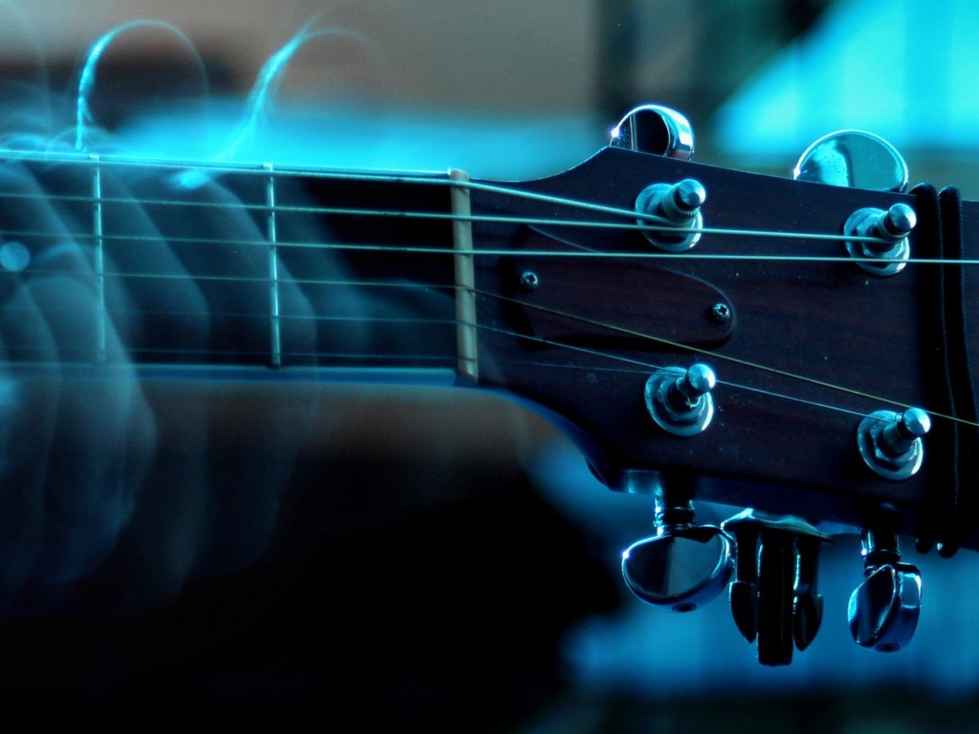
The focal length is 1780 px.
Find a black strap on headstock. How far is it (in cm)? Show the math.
Pixel: (947, 378)
Opposite edges: (928, 183), (953, 552)
Apparent span = √((953 − 928)² + (552 − 183)²) = 370 px
Physical span ≈ 8.0 cm
Depth = focal length × physical span / apparent span = 1780 × 8.0 / 370 = 38.5 cm
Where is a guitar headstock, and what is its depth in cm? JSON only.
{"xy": [875, 376], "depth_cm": 38.5}
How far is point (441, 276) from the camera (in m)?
0.375
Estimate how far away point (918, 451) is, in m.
0.377
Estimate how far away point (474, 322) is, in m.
0.372
